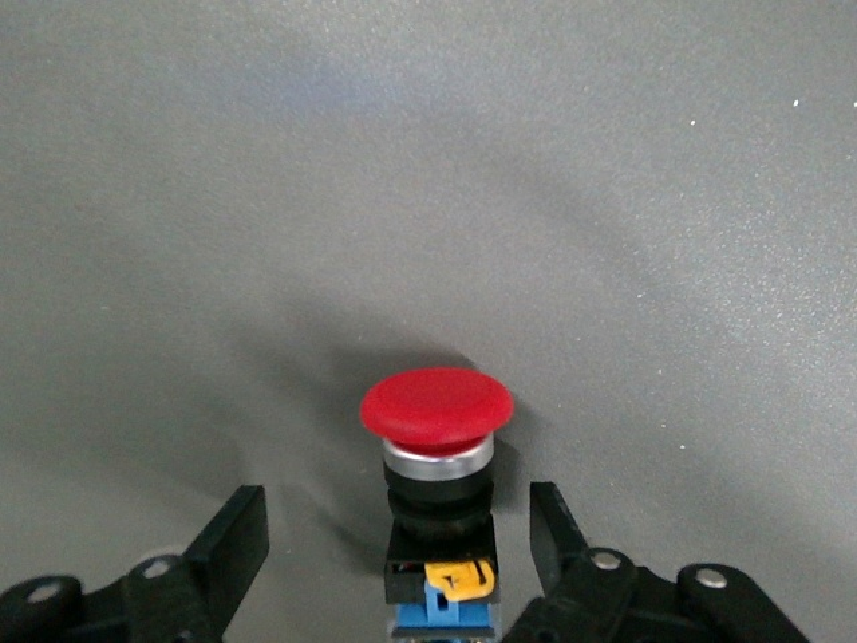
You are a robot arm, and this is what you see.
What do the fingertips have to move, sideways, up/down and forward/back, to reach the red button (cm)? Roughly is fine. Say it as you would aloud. Right by one centimetre; up by five centimetres; back by four centimetres
